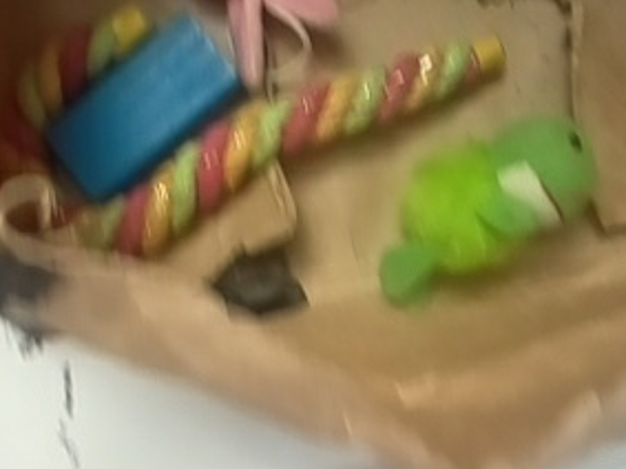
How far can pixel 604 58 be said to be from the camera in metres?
0.248

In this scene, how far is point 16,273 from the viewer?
11.5cm

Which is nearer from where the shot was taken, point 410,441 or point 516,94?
point 410,441

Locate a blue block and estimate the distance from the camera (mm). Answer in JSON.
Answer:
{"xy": [142, 105], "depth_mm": 226}

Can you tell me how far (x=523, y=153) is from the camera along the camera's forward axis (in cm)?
21.3

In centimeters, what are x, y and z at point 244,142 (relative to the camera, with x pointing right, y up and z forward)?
(-2.0, 2.8, 22.1)

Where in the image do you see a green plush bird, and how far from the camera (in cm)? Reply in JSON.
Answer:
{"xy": [489, 200], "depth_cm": 21.2}

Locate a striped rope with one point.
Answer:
(275, 147)

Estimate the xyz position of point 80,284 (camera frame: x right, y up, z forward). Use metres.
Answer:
(-0.037, -0.008, 0.116)

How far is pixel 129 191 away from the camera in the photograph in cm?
22.7

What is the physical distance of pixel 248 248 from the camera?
22.8cm

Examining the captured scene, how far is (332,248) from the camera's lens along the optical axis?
24.0 centimetres

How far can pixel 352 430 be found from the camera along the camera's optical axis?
11.8 centimetres

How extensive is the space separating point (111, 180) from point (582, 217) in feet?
0.500

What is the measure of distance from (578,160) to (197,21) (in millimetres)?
125

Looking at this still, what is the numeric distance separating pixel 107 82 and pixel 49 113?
21 millimetres

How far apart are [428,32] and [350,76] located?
38 millimetres

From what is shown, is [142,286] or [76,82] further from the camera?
[76,82]

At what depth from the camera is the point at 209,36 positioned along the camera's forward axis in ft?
0.779
